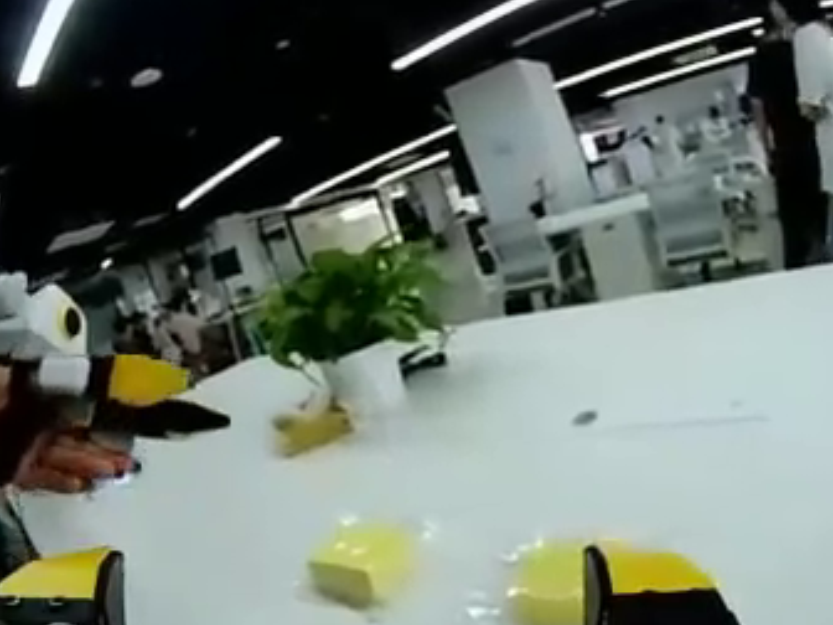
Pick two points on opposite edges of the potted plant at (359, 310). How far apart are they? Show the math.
Physical size ≈ 29.5 cm
Edge pixels: (318, 369), (407, 243)
Apparent size = √((407 − 318)² + (369 − 243)²) = 154 px
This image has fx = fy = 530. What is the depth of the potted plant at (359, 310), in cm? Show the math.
Depth = focal length × physical size ÷ apparent size = 530 × 29.5 ÷ 154 = 101.5 cm
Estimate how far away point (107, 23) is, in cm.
246.8
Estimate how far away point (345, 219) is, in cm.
574.4
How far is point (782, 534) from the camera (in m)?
0.29
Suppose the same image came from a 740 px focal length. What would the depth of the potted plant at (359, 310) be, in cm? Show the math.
Depth = focal length × physical size ÷ apparent size = 740 × 29.5 ÷ 154 = 141.8 cm
